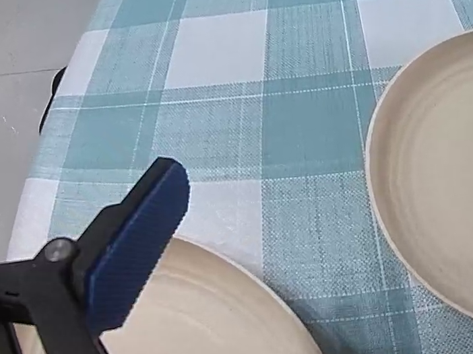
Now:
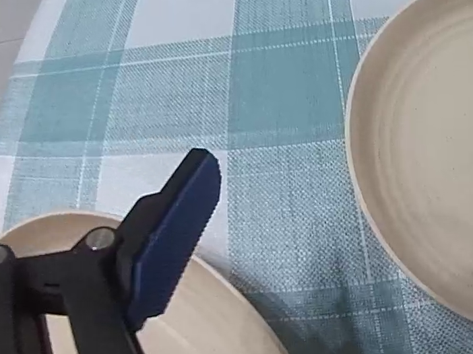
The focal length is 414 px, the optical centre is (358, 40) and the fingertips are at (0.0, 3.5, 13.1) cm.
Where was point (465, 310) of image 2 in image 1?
out of view
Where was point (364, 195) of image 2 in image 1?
[382, 217]
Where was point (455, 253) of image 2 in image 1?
[463, 263]
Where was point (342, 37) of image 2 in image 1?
[361, 83]
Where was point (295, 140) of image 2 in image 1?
[320, 171]
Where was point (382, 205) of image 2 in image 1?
[397, 225]
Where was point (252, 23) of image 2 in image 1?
[280, 70]
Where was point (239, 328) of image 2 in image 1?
[274, 330]
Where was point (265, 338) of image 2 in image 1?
[298, 338]
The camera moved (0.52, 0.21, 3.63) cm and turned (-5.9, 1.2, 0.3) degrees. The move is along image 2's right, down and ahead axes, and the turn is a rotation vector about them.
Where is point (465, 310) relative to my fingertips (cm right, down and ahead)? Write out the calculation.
Same point in image 1: out of view, so can't triangulate
Estimated depth: about 12.5 cm
Right of the camera: about 3.9 cm
Down from the camera: about 10.0 cm
From the fingertips = (right, down, depth) - fingertips = (3.9, 10.0, 12.5) - (0.0, 3.5, 13.1) = (3.9, 6.5, -0.6) cm
Between the fingers? no
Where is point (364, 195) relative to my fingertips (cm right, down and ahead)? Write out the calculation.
Same point in image 1: (382, 217)
Lens distortion: too large to triangulate
Estimated depth: about 15.7 cm
Right of the camera: about 0.2 cm
Down from the camera: about 6.2 cm
From the fingertips = (right, down, depth) - fingertips = (0.2, 6.2, 15.7) - (0.0, 3.5, 13.1) = (0.2, 2.7, 2.6) cm
Between the fingers? no
